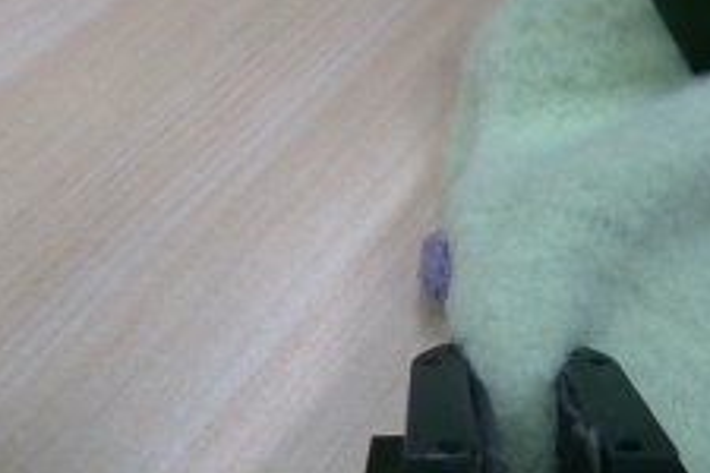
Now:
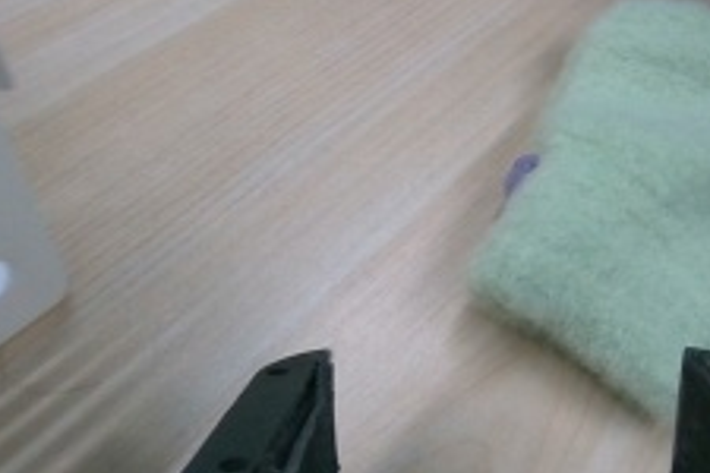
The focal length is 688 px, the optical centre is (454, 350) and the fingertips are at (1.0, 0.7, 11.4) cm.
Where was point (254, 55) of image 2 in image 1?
[65, 127]
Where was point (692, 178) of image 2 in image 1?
[669, 192]
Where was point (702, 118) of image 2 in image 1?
[664, 101]
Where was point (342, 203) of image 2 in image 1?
[197, 316]
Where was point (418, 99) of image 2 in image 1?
[291, 153]
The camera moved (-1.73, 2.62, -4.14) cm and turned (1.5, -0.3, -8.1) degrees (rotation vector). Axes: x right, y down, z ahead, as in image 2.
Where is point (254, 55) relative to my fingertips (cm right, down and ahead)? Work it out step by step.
Same point in image 1: (65, 127)
Lens distortion: small
Without the rotation = (65, 127) rotated by (-1.5, 0.3, 8.1) degrees = (107, 96)
Disparity in x = 107 − 254 = -147 px
Pixels from centre = 107 − 454 = -347 px
Depth = (focal length × move right − pixels from centre × move ahead) ÷ disparity = (688 × (-1.73) − (-347) × (-4.14)) ÷ (-147) = (-1190.24 − 1436.58) ÷ (-147) = -2626.82 ÷ (-147) = 17.9 cm
Right of the camera ≈ -5.3 cm
Down from the camera ≈ -7.8 cm
From the fingertips = (right, down, depth) − fingertips = (-5.3, -7.8, 17.9) − (1.0, 0.7, 11.4) = (-6.3, -8.5, 6.5) cm
Would closing now pinch that exact spot? no
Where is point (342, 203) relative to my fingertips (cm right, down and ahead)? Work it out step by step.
Same point in image 1: (197, 316)
Lens distortion: small
Without the rotation = (197, 316) rotated by (-1.5, 0.3, 8.1) degrees = (208, 299)
Disparity in x = 208 − 342 = -134 px
Pixels from centre = 208 − 454 = -246 px
Depth = (focal length × move right − pixels from centre × move ahead) ÷ disparity = (688 × (-1.73) − (-246) × (-4.14)) ÷ (-134) = (-1190.24 − 1018.44) ÷ (-134) = -2208.68 ÷ (-134) = 16.5 cm
Right of the camera = (x − centre x) × depth ÷ focal length = (342 − 454) × 16.5 ÷ 688 = -2.7 cm
Down from the camera = (y − centre y) × depth ÷ focal length = (203 − 350) × 16.5 ÷ 688 = -3.5 cm
From the fingertips = (right, down, depth) − fingertips = (-2.7, -3.5, 16.5) − (1.0, 0.7, 11.4) = (-3.7, -4.2, 5.1) cm
Would closing now pinch that exact spot? no
